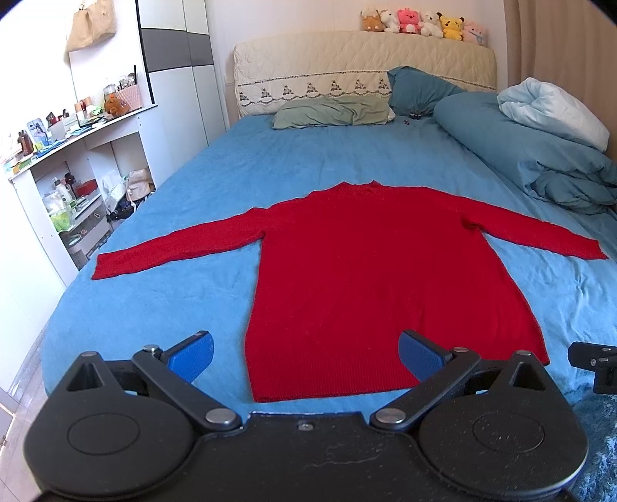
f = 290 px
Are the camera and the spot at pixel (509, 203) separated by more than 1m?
Nope
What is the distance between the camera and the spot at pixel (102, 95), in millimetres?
Looks like 907mm.
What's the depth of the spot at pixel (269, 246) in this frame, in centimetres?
Close to 46cm.
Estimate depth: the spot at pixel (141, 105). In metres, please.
0.99m from the camera.
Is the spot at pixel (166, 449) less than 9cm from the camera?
Yep
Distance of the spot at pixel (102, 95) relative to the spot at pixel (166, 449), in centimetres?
Around 152cm.
